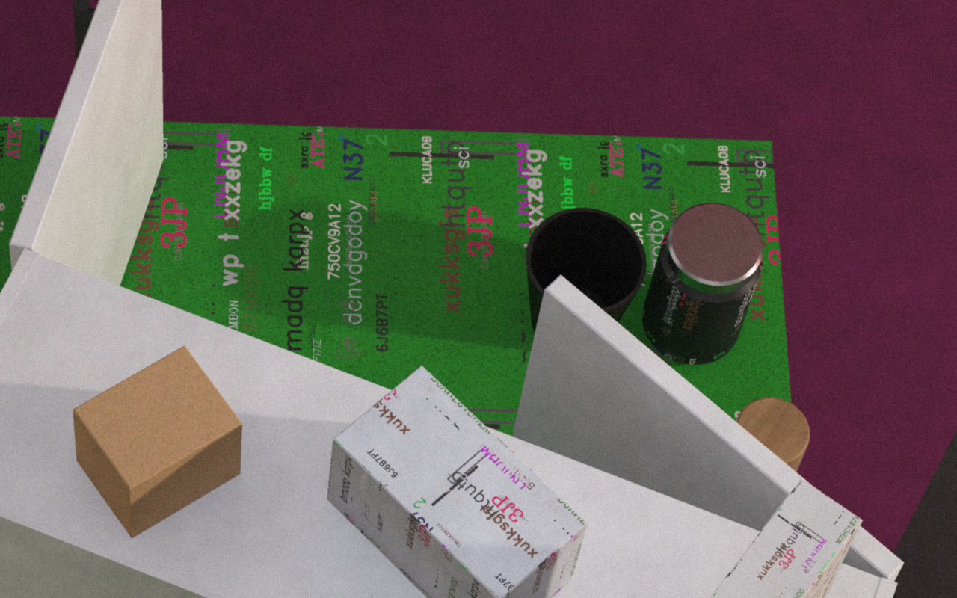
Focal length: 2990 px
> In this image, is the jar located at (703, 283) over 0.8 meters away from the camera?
Yes.
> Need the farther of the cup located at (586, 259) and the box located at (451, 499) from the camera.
cup
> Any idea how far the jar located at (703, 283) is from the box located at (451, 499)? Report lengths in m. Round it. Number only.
0.4
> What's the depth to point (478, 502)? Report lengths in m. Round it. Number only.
1.6
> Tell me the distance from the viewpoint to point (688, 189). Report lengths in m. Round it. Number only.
2.1
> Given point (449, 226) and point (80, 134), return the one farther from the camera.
point (449, 226)
